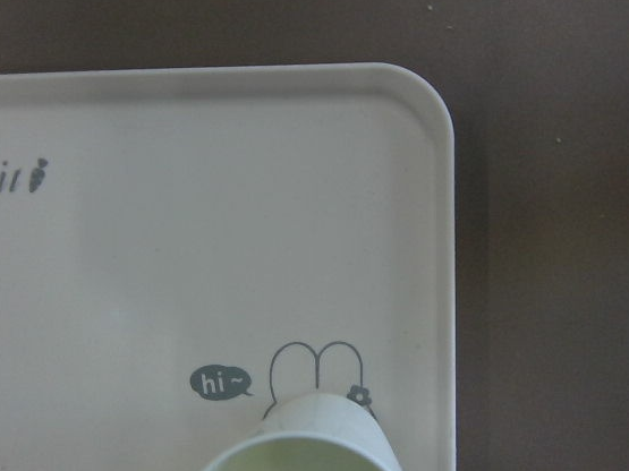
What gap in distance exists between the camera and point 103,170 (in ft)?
0.820

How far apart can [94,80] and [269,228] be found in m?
0.109

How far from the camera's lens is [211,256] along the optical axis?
24.2 centimetres

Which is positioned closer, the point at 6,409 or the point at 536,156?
the point at 536,156

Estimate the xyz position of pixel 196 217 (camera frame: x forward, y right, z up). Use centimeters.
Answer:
(24.4, -5.5, 0.8)

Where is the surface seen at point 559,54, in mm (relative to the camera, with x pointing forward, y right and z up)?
(231, 108, 80)

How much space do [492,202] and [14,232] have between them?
22.5cm

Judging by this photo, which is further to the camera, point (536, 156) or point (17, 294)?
point (17, 294)

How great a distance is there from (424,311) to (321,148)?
0.086 m

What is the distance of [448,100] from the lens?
0.772 ft

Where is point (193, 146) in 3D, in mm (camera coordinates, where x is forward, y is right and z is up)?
(245, -57, 42)

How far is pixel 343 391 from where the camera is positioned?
0.766 feet

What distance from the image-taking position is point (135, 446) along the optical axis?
243 millimetres

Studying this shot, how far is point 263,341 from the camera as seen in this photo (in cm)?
23.8

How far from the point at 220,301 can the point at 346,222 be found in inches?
2.69

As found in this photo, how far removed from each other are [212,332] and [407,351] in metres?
0.089

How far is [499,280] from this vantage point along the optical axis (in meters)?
0.230

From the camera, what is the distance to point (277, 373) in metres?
0.237

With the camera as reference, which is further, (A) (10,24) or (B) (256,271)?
(A) (10,24)

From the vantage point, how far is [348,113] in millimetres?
237

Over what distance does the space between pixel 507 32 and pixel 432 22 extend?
33mm
